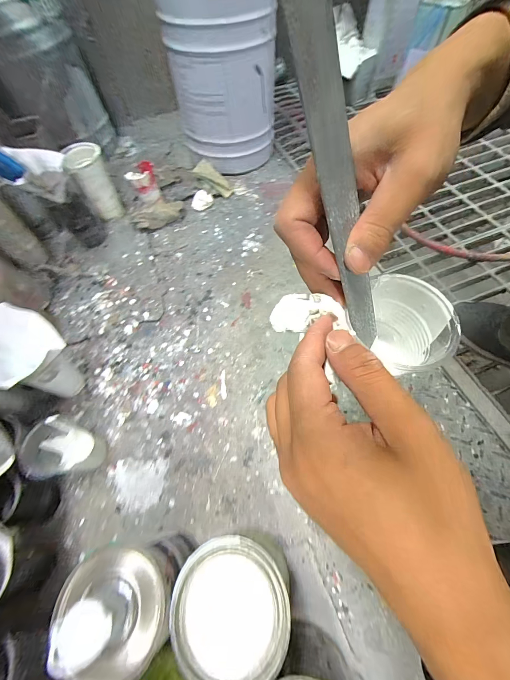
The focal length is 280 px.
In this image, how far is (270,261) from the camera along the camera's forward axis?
637 mm

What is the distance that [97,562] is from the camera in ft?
0.861

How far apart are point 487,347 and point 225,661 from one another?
56.4 cm

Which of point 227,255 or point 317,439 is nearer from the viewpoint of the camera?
point 317,439

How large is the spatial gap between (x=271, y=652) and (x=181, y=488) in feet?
0.743

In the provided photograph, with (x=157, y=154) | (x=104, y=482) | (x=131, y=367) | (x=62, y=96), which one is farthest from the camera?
(x=157, y=154)

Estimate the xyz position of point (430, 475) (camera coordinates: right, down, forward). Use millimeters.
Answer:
(72, 55, 114)

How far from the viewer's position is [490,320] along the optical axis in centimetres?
48.4

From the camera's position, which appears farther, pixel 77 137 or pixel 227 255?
pixel 77 137

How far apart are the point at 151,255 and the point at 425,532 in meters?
0.684

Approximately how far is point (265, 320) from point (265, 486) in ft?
0.964

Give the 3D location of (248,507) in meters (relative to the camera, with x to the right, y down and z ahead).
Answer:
(-0.009, 0.242, 0.404)

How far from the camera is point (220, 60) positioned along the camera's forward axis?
1.943ft

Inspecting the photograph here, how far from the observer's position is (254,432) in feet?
1.492

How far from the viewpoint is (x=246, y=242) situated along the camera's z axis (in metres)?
0.666

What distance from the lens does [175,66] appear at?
0.619 meters

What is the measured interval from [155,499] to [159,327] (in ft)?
0.998

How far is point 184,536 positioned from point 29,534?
0.213 metres

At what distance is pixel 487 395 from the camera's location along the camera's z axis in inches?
18.18

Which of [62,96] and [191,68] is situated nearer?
[191,68]

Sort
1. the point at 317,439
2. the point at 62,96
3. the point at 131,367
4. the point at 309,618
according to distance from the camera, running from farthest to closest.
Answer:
the point at 62,96 > the point at 131,367 > the point at 309,618 > the point at 317,439

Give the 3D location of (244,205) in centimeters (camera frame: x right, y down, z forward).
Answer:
(-2.8, -35.3, 73.4)

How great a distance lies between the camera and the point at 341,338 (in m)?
0.156
